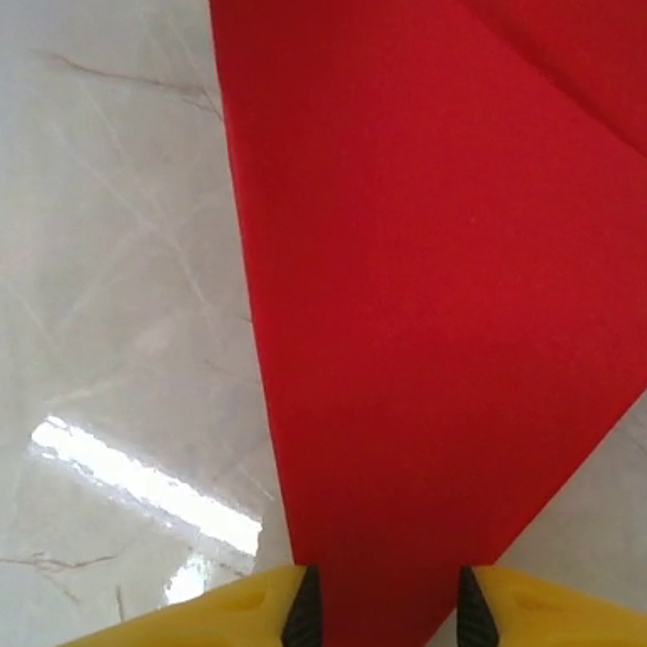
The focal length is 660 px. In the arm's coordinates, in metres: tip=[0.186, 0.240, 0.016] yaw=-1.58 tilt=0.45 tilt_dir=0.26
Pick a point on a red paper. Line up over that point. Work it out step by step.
Red paper: at (475, 273)
Going straight down, the gripper lands at: (395, 584)
Offset right in the image ≈ 0.013 m
Offset up in the image ≈ 0.046 m
Image right, in the arm's axes = (cos(yaw), sin(yaw)) = (cos(-1.58), sin(-1.58)) = (-0.009, -1.000)
Image up, in the arm's axes = (-sin(yaw), cos(yaw)) = (1.000, -0.009)
Move = offset right × image right + offset up × image up = 0.013 × (-0.009, -1.000) + 0.046 × (1.000, -0.009) = (0.046, -0.013) m
Target = tip + move = (0.186, 0.240) + (0.046, -0.013) = (0.232, 0.227) m
Length of the move = √(0.046² + (-0.013)²) = 0.048 m
Already lined up (within 0.02 m)? 0.048 ≥ 0.02, so no
